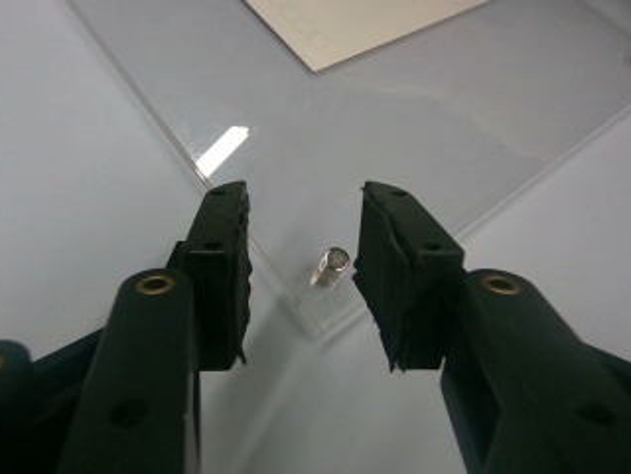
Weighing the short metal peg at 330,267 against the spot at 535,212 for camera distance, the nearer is the short metal peg at 330,267.
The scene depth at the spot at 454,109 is 19.4 centimetres.
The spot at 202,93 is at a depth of 16.7 centimetres.
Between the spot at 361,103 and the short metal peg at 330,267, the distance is 8.4 centimetres.
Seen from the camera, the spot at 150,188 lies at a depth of 14.1 centimetres.
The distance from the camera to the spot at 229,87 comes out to 17.1 centimetres.
